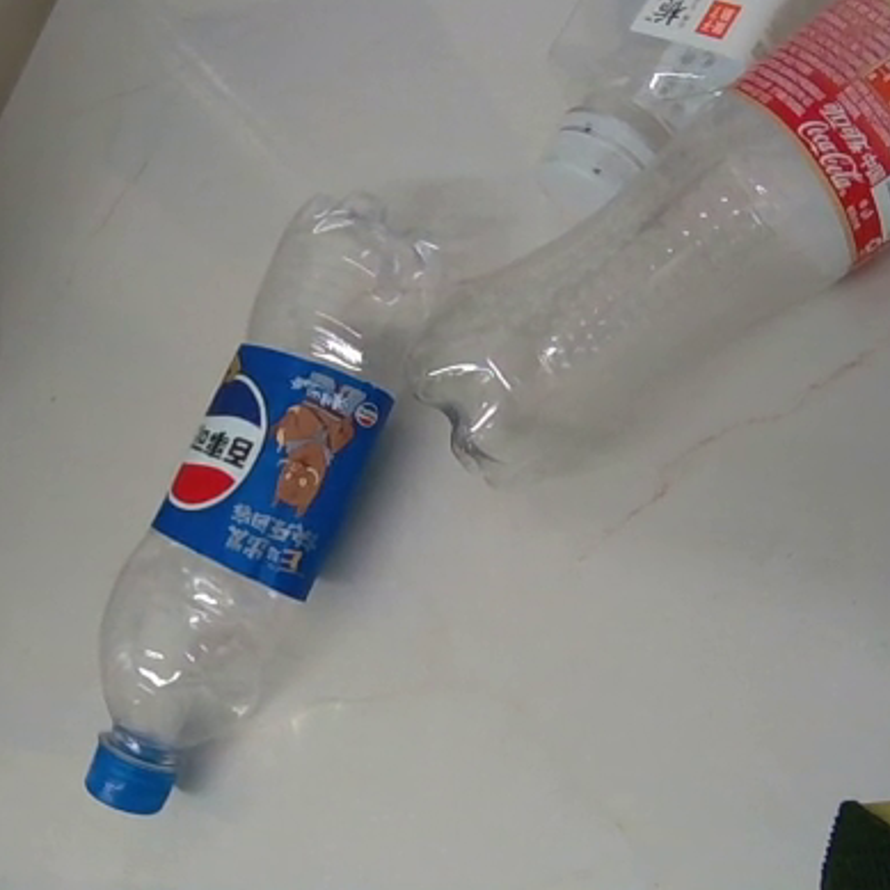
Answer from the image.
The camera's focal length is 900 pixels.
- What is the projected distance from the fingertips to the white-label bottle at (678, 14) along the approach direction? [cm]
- approx. 23.6 centimetres
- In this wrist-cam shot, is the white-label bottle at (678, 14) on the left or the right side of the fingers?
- right
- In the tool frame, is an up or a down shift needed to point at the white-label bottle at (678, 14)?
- up
